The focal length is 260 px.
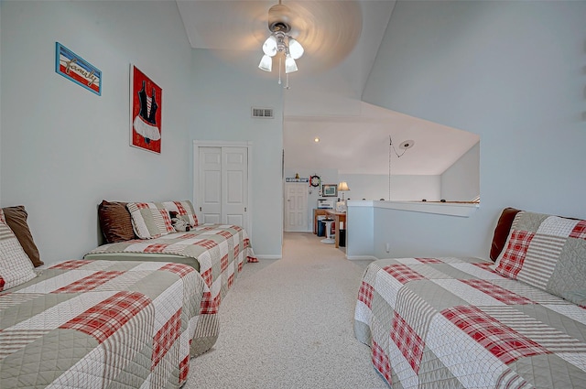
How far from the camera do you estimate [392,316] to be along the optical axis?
1.39 meters

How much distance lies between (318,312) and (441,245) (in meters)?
1.33

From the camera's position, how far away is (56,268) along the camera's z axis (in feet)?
4.98

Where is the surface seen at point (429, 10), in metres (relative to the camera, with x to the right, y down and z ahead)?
(1.44, -1.94, 2.76)

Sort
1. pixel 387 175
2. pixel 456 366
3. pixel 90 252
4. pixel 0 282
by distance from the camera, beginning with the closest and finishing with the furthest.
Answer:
1. pixel 456 366
2. pixel 0 282
3. pixel 90 252
4. pixel 387 175

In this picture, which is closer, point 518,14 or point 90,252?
point 518,14

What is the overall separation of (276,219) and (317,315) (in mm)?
2187

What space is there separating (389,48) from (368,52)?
49 cm

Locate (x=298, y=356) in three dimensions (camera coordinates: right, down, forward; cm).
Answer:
(3, 104, 168)

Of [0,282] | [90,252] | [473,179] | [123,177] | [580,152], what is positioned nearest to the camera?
[0,282]

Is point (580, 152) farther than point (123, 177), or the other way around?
point (123, 177)

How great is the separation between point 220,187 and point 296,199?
12.5ft

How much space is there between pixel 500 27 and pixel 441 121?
0.84 metres

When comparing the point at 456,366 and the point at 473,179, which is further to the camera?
the point at 473,179

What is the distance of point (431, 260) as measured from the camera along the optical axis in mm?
1768

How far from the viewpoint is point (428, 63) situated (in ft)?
9.21

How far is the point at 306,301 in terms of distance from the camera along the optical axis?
100 inches

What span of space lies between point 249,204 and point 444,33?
3.25 metres

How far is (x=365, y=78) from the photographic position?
4.52m

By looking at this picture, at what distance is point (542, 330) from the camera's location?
90cm

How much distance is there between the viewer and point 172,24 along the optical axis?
3559 mm

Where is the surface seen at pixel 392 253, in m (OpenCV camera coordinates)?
(1.36, 0.80, 3.57)

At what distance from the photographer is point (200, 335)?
5.40 ft
